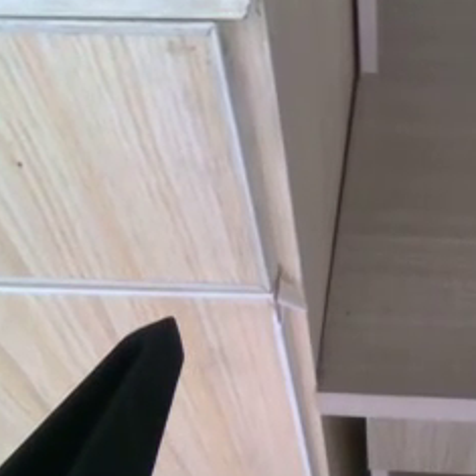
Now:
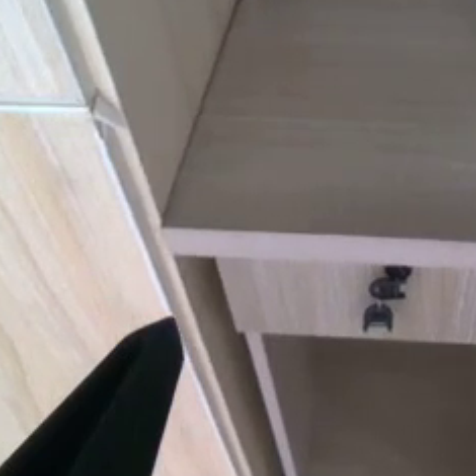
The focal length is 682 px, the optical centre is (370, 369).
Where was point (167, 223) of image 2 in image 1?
[322, 388]
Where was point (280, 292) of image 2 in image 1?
[434, 441]
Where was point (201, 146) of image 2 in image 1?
[346, 278]
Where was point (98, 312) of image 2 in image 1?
[224, 466]
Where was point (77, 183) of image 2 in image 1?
[236, 361]
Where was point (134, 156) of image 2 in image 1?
[304, 328]
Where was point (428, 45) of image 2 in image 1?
out of view
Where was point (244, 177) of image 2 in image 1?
[403, 320]
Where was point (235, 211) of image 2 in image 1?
[402, 369]
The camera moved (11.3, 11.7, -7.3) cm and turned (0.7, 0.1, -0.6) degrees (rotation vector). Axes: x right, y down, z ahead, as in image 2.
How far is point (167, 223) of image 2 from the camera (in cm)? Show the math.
In image 1: (322, 388)
Lens distortion: small
Corrected for the turn = (322, 388) rotated by (-0.7, -0.1, 0.6) degrees = (321, 396)
Parallax in y = 396 - 223 = 173 px
Pixels from centre = 396 - 369 = 27 px
Depth = (focal length * move down - pixels from centre * move ahead) / parallax = (682 * 11.7 - 27 * (-7.3)) / 173 = (7979.4 - (-197.1)) / 173 = 8176.5 / 173 = 47.3 cm
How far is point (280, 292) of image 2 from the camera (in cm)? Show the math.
In image 1: (434, 441)
Lens distortion: small
Corrected for the turn = (434, 441) rotated by (-0.7, -0.1, 0.6) degrees = (432, 450)
Parallax in y = 450 - 292 = 158 px
Pixels from centre = 450 - 369 = 81 px
Depth = (focal length * move down - pixels from centre * move ahead) / parallax = (682 * 11.7 - 81 * (-7.3)) / 158 = (7979.4 - (-591.3)) / 158 = 8570.7 / 158 = 54.2 cm
